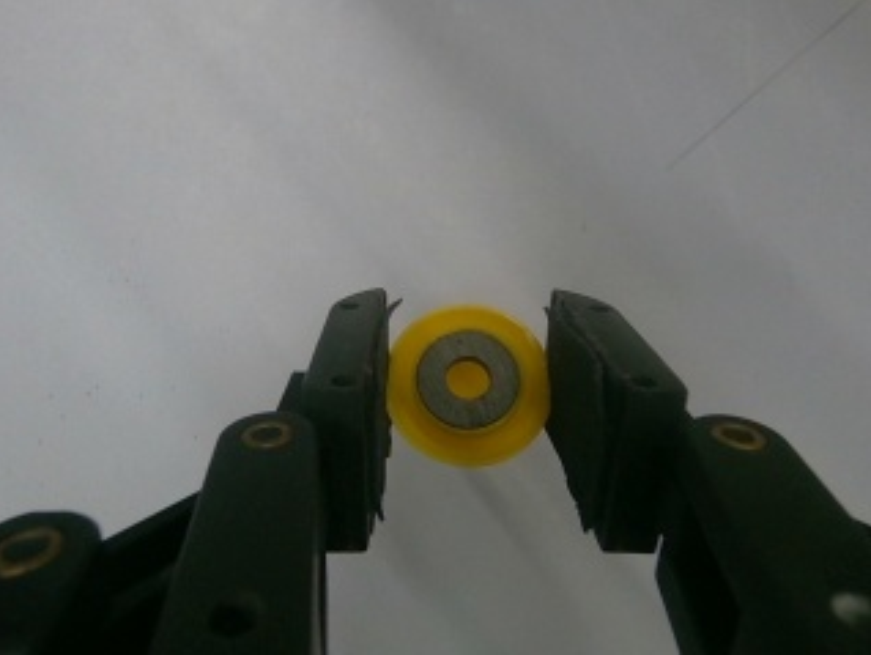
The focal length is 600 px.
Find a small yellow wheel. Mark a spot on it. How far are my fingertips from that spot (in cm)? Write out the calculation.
Where the fingertips would meet: at (467, 371), depth ≈ 11.2 cm
Small yellow wheel: at (466, 396), depth ≈ 9.5 cm
Forward = object depth - fingertip depth = 9.5 - 11.2 = -1.7 cm
Right of the fingertips ≈ -0.1 cm
Down from the fingertips ≈ 0.3 cm
Straight-line distance = √(forward² + right² + down²) = √((-1.7)² + (-0.1)² + 0.3²) = 1.7 cm
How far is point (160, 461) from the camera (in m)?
0.142
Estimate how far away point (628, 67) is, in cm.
16.4
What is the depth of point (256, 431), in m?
0.075
